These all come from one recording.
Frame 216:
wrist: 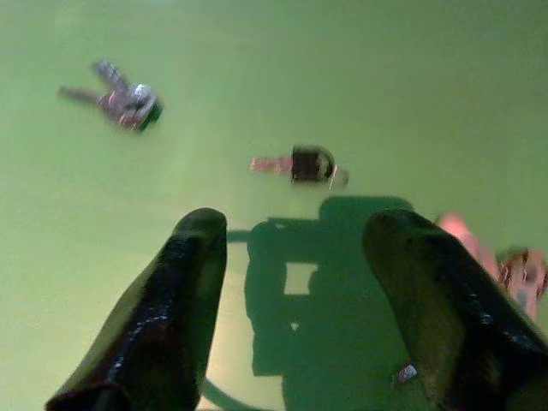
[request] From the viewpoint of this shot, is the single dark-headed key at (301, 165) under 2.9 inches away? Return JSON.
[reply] {"answer": false}
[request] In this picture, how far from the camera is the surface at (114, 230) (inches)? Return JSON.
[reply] {"answer_in": 5.9}
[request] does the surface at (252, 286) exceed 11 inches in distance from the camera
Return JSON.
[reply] {"answer": false}
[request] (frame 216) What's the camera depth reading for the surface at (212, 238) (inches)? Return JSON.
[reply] {"answer_in": 3.3}
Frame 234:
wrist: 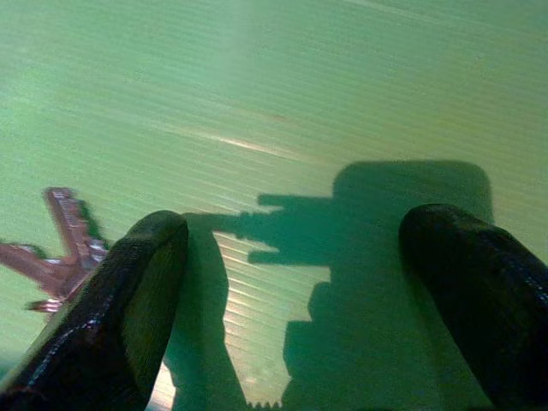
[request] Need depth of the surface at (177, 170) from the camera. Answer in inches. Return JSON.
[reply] {"answer_in": 4.4}
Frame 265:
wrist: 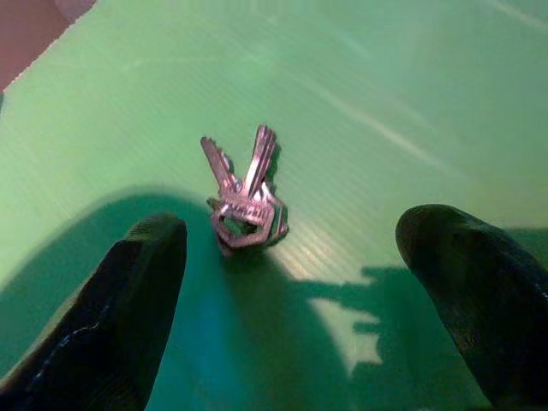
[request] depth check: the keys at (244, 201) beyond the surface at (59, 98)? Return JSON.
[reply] {"answer": false}
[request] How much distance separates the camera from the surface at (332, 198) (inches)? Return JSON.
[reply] {"answer_in": 4.5}
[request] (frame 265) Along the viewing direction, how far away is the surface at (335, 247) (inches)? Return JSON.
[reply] {"answer_in": 4.4}
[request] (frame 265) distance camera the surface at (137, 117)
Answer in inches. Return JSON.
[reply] {"answer_in": 5.6}
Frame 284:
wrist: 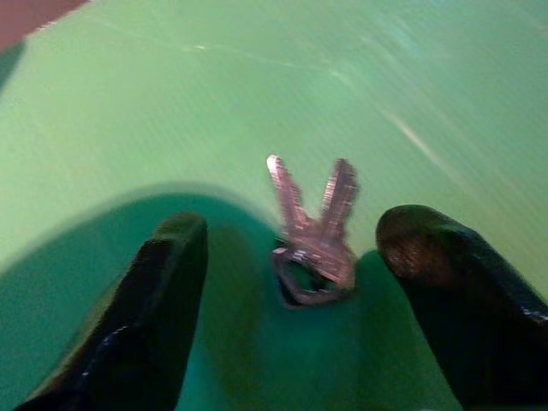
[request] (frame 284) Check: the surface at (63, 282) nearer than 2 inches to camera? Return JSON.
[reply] {"answer": false}
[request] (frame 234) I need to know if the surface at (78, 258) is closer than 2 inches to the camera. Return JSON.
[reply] {"answer": false}
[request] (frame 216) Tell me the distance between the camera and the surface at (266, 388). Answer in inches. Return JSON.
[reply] {"answer_in": 5.0}
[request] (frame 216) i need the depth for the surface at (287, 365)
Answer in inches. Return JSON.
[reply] {"answer_in": 5.1}
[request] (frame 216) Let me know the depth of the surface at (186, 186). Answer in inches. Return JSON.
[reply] {"answer_in": 6.1}
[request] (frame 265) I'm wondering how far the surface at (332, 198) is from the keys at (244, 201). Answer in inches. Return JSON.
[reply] {"answer_in": 1.2}
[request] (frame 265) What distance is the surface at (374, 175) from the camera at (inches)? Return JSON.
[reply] {"answer_in": 4.5}
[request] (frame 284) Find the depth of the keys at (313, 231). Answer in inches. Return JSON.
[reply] {"answer_in": 4.2}
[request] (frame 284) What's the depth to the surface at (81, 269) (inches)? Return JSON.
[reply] {"answer_in": 4.4}
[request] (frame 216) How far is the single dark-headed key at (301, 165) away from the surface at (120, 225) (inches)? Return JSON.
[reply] {"answer_in": 3.3}
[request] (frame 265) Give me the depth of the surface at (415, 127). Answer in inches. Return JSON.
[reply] {"answer_in": 4.7}
